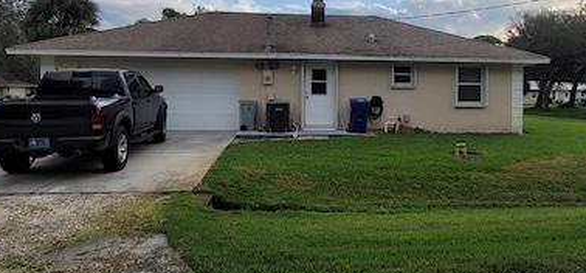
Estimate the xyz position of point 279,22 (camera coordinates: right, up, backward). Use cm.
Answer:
(-40, 383, -1633)

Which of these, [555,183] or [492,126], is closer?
[555,183]

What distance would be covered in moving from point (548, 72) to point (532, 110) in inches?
157

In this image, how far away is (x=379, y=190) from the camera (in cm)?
757

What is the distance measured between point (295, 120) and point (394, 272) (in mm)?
10005

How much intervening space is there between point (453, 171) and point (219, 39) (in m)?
8.43

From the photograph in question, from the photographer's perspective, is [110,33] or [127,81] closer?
[127,81]

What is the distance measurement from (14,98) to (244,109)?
5952mm

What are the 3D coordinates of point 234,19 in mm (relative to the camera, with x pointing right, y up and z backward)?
(-1897, 3936, -16491)

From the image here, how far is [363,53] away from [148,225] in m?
8.97

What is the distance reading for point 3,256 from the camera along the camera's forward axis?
494 centimetres

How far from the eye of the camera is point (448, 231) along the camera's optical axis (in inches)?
199

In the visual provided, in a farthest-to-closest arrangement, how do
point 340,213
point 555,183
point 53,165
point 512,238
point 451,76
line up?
point 451,76 > point 53,165 > point 555,183 > point 340,213 > point 512,238

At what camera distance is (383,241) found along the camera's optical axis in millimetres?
4794

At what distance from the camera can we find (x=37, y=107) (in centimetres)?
782

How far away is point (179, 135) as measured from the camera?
1308cm

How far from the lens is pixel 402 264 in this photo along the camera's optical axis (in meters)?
4.12

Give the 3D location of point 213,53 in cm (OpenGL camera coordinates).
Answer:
(-208, 222, -1324)

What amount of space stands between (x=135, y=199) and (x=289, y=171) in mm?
2481

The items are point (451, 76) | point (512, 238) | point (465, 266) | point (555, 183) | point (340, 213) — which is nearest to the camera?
point (465, 266)

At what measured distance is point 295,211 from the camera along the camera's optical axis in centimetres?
647

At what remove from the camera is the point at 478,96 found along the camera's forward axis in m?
13.6

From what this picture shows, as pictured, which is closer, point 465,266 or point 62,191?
point 465,266
